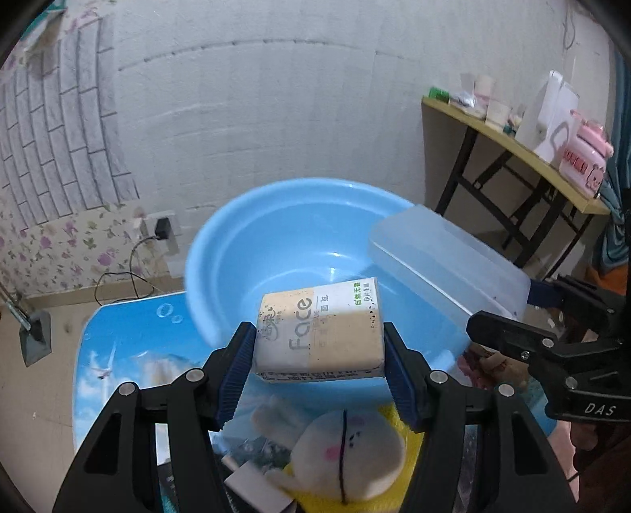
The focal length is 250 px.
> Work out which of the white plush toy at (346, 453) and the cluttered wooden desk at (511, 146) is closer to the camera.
It looks like the white plush toy is nearer.
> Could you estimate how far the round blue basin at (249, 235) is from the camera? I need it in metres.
Looks like 0.259 m.
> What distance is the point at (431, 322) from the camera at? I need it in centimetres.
About 19.6 cm from the camera.
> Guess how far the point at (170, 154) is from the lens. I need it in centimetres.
Looks like 55.1 cm.
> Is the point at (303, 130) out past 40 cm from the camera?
Yes.
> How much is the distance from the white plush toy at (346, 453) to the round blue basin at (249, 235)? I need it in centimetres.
roughly 22.2 cm
